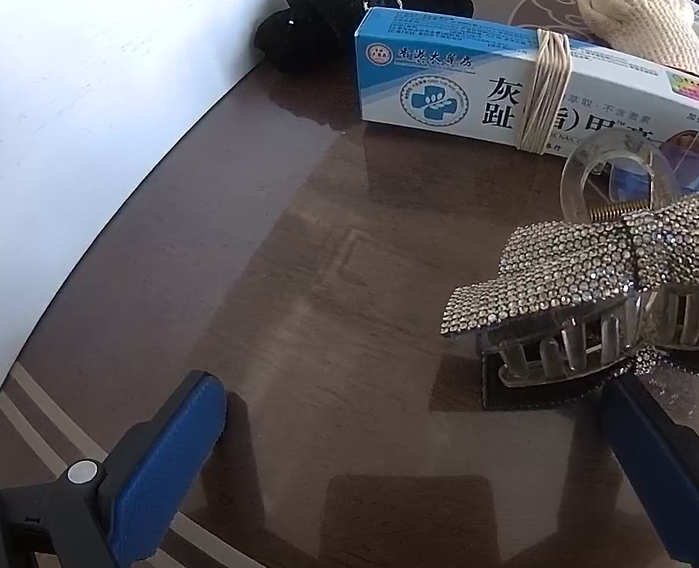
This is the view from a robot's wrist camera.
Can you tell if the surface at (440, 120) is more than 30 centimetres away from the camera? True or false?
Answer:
false
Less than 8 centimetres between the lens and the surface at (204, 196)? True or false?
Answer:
false
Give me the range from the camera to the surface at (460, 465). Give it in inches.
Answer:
4.2 inches
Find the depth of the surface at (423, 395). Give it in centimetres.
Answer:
11.7 centimetres
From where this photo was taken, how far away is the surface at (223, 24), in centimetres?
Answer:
16.8 centimetres
